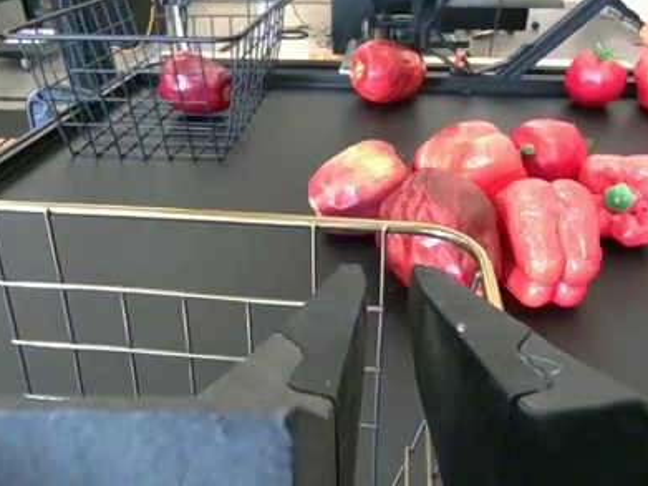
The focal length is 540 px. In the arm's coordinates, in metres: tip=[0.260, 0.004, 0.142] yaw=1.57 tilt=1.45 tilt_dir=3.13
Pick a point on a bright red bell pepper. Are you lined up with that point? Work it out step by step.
Bright red bell pepper: pixel (551, 143)
Going straight down, the gripper lands: below the picture
Offset right in the picture ≈ 0.150 m
Offset up in the picture ≈ 0.286 m
Picture right, in the arm's axes = (cos(yaw), sin(yaw)) = (cos(1.57), sin(1.57)) = (0.001, 1.000)
Picture up, in the arm's axes = (-sin(yaw), cos(yaw)) = (-1.000, 0.001)
Move = offset right × picture right + offset up × picture up = 0.150 × (0.001, 1.000) + 0.286 × (-1.000, 0.001) = (-0.286, 0.150) m
New position = tip + move = (0.260, 0.004) + (-0.286, 0.150) = (-0.026, 0.154) m
Length of the move = √((-0.286)² + 0.150²) = 0.323 m
Lined up (within 0.02 m)? 0.323 ≥ 0.02, so no
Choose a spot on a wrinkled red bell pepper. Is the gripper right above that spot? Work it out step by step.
Wrinkled red bell pepper: pixel (546, 211)
Going straight down, the gripper lands: below the picture
Offset right in the picture ≈ 0.119 m
Offset up in the picture ≈ 0.201 m
Picture right, in the arm's axes = (cos(yaw), sin(yaw)) = (cos(1.57), sin(1.57)) = (0.001, 1.000)
Picture up, in the arm's axes = (-sin(yaw), cos(yaw)) = (-1.000, 0.001)
Move = offset right × picture right + offset up × picture up = 0.119 × (0.001, 1.000) + 0.201 × (-1.000, 0.001) = (-0.201, 0.119) m
New position = tip + move = (0.260, 0.004) + (-0.201, 0.119) = (0.059, 0.123) m
Length of the move = √((-0.201)² + 0.119²) = 0.234 m
Lined up (within 0.02 m)? 0.234 ≥ 0.02, so no
